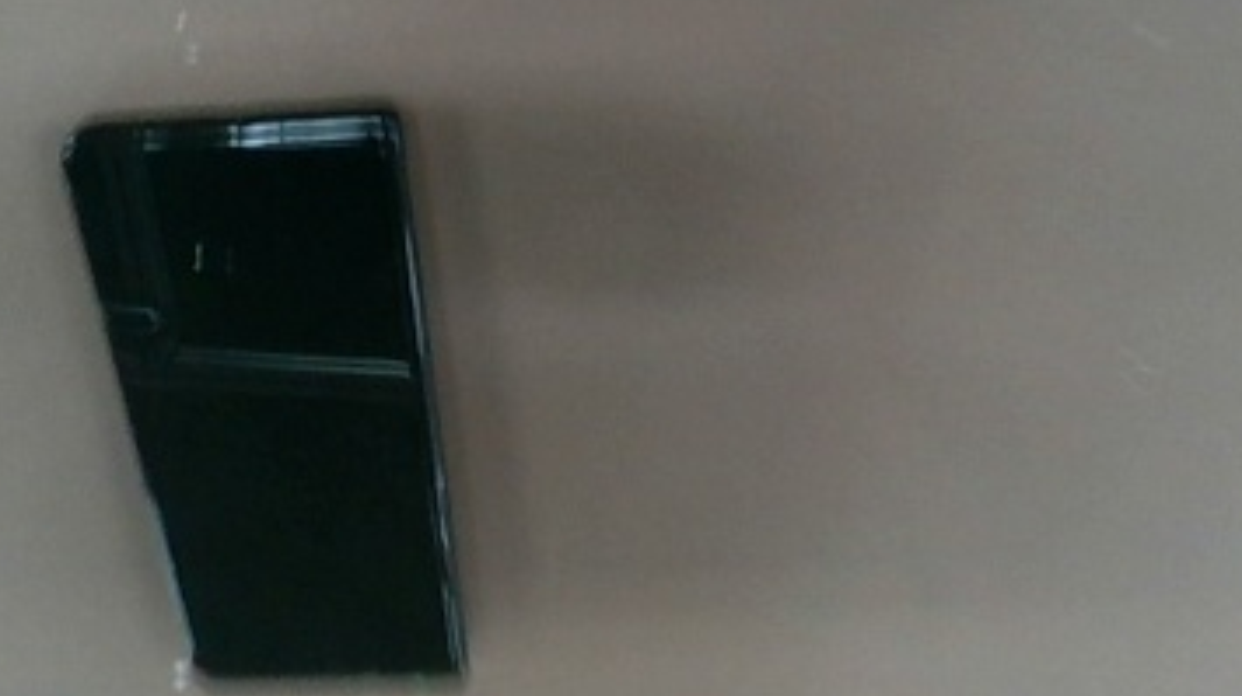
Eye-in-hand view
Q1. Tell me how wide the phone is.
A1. 7.2 cm

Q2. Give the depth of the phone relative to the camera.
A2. 29.0 cm

